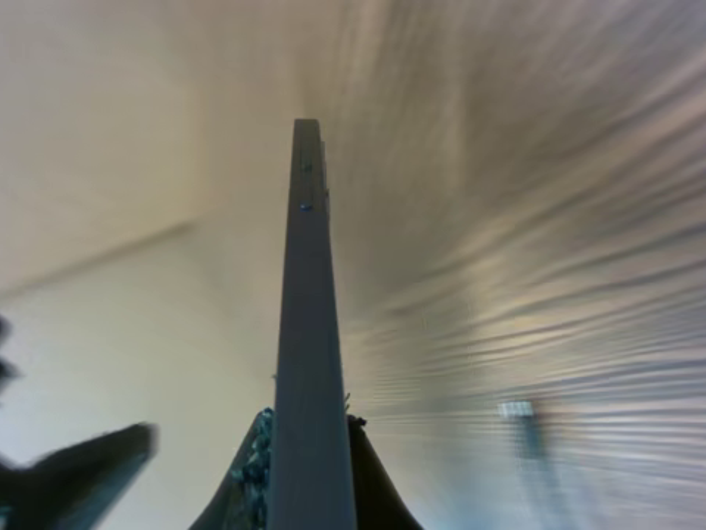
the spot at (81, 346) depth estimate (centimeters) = 87.8
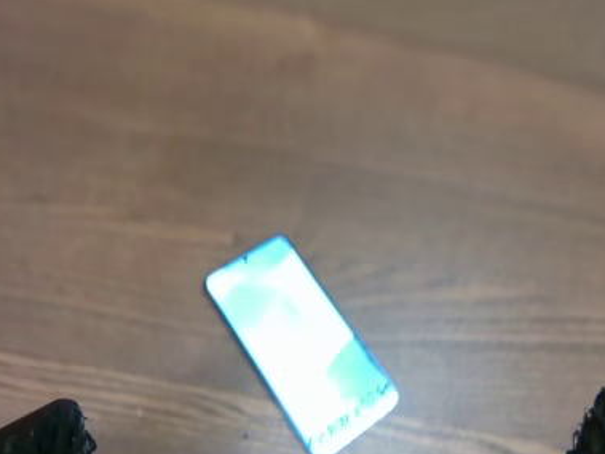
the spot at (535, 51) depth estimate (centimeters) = 52.6
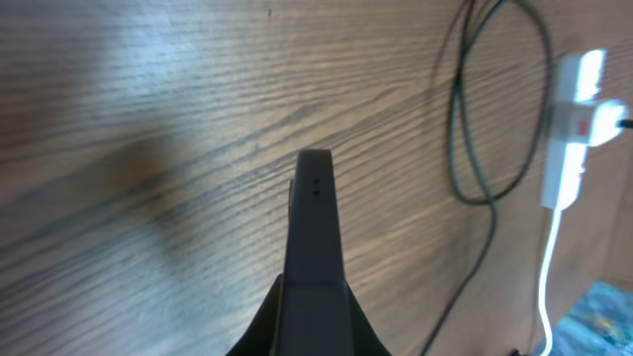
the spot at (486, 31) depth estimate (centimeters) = 29.0
